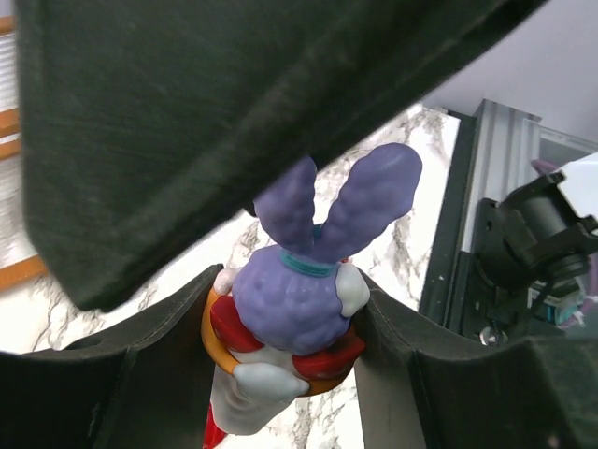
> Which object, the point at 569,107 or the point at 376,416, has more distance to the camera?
The point at 569,107
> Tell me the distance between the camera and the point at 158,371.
0.079 m
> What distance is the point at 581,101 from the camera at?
0.525 m
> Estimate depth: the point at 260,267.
0.097 m
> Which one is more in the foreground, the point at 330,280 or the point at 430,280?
The point at 330,280
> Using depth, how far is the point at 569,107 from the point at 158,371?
0.663 m
